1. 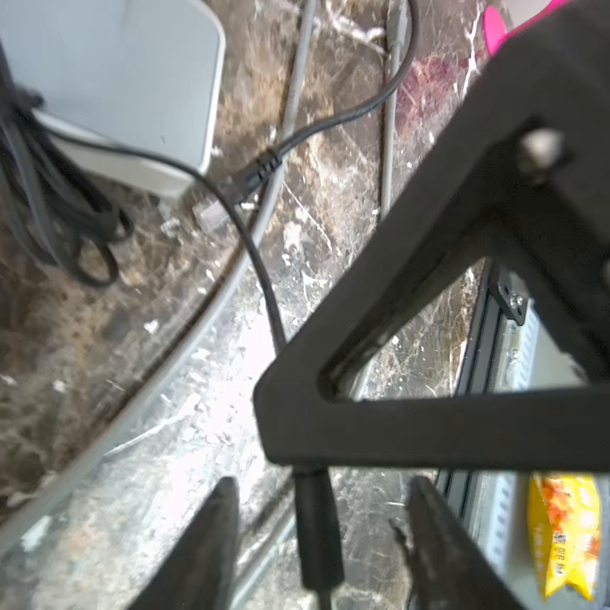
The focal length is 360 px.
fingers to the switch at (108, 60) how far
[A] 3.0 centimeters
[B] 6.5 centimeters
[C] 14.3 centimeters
[C] 14.3 centimeters
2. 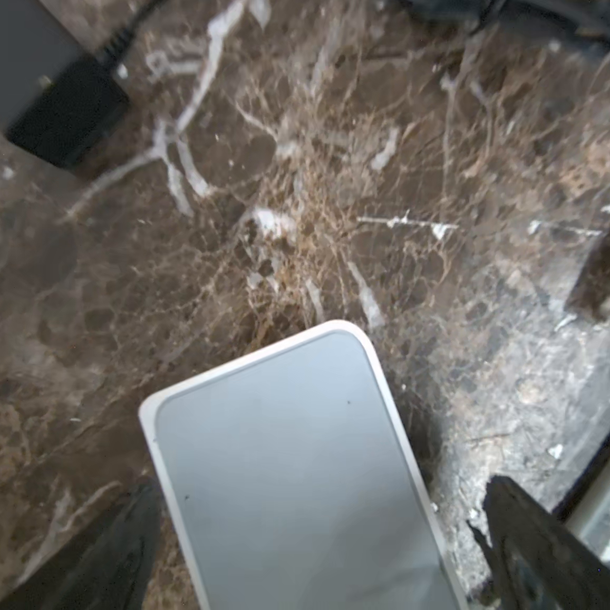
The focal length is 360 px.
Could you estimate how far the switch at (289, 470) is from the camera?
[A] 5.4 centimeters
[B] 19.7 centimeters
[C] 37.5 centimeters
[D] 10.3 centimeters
[D] 10.3 centimeters
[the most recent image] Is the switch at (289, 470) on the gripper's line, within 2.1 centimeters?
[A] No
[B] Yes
[B] Yes
